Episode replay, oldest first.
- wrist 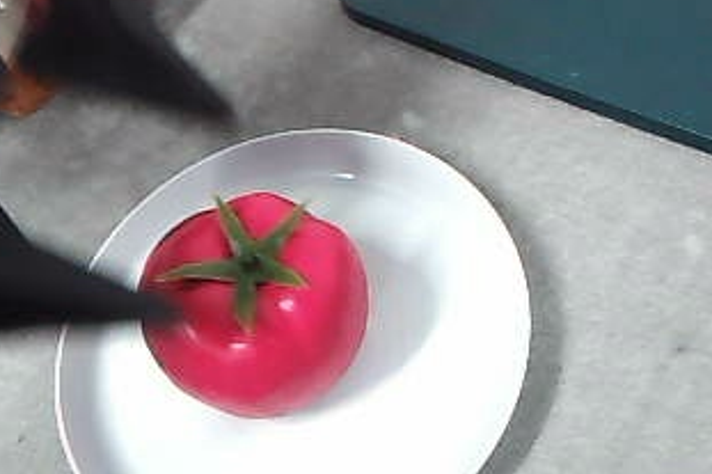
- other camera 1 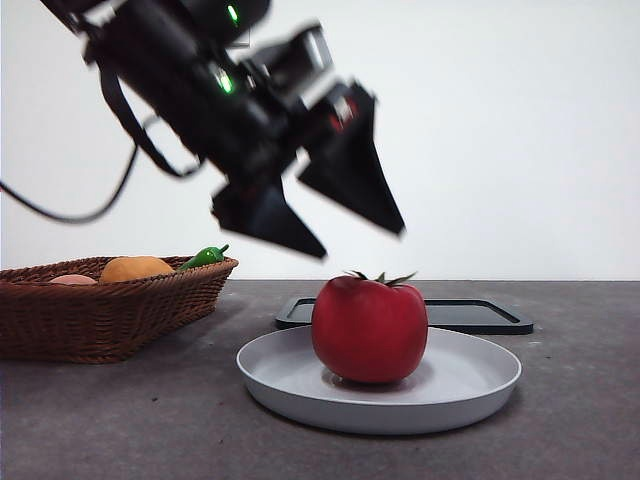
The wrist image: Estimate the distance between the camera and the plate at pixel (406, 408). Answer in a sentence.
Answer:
The plate at pixel (406, 408) appears at a camera distance of 37.2 cm.
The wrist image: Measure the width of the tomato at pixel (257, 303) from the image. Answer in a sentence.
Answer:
A grasp on the tomato at pixel (257, 303) requires a jaw opening of about 7.9 cm.
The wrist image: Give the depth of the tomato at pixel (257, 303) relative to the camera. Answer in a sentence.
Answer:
The z-distance from the camera to the tomato at pixel (257, 303) is 33.4 cm.
